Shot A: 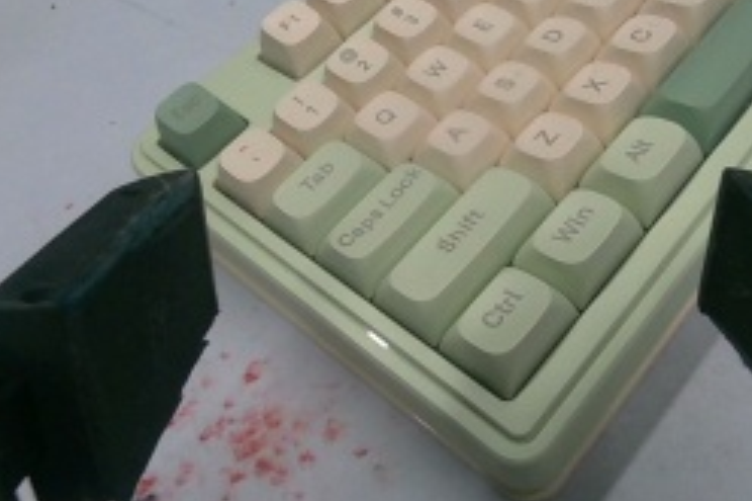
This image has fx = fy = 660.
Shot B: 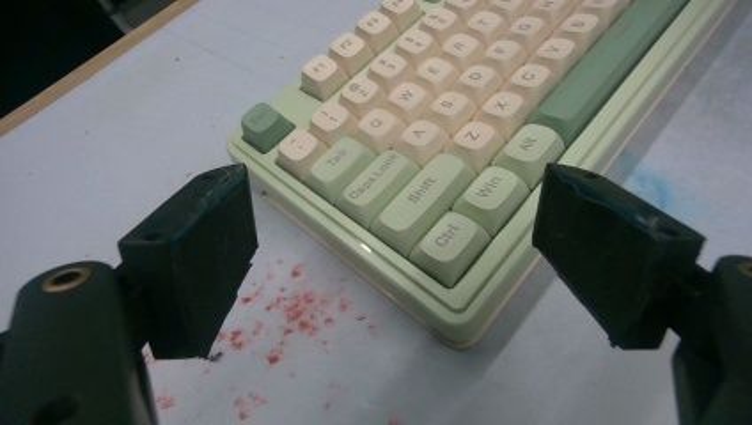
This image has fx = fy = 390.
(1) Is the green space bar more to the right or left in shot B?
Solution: right
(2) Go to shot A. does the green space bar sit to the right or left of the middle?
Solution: right
